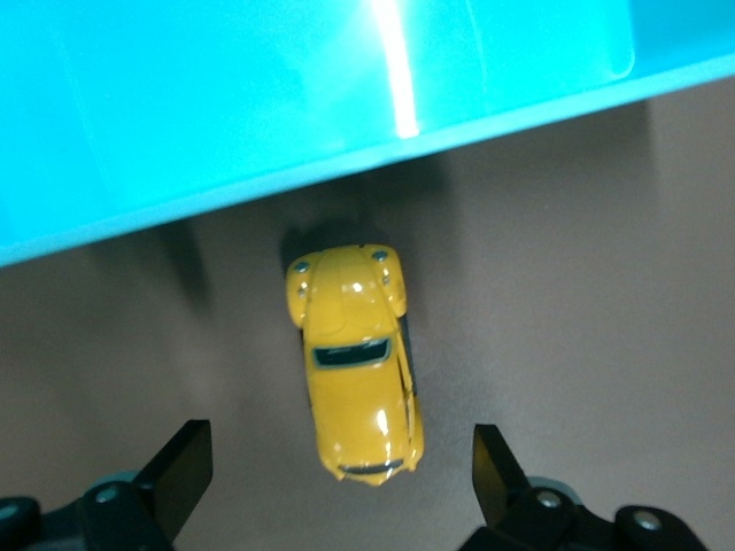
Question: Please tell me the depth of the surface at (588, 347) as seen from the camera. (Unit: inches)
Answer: roughly 8 in

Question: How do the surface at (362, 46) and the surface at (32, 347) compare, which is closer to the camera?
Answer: the surface at (362, 46)

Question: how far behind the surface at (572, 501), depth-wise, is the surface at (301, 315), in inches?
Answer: roughly 3 in

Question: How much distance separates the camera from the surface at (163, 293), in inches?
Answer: roughly 8 in

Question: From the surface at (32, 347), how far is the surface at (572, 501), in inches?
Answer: roughly 9 in

